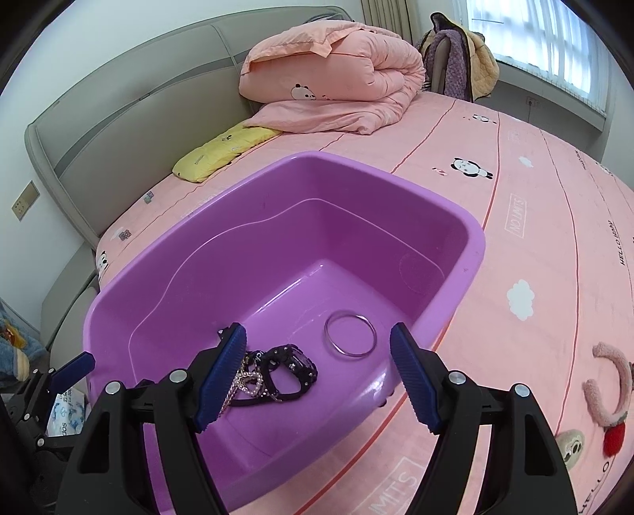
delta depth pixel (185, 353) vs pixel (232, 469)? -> Behind pixel (232, 469), at a greater camera distance, sits pixel (185, 353), by 9.6 centimetres.
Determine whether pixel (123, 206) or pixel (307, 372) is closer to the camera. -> In the depth comparison of pixel (123, 206) and pixel (307, 372), the closer one is pixel (307, 372).
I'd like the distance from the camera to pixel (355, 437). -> The picture puts pixel (355, 437) at a depth of 23.5 centimetres.
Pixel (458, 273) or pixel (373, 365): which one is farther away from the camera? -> Between pixel (458, 273) and pixel (373, 365), the one lying at greater depth is pixel (373, 365).
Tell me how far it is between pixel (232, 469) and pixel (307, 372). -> Pixel (232, 469) and pixel (307, 372) are 16.5 centimetres apart.
